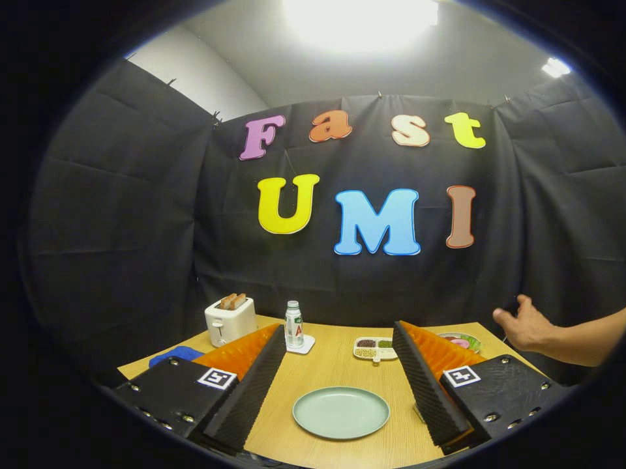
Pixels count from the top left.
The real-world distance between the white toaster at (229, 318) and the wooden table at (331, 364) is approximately 36.1 centimeters.
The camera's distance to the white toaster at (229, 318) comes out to 59.4 centimeters.
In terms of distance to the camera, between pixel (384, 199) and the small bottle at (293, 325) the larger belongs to pixel (384, 199).
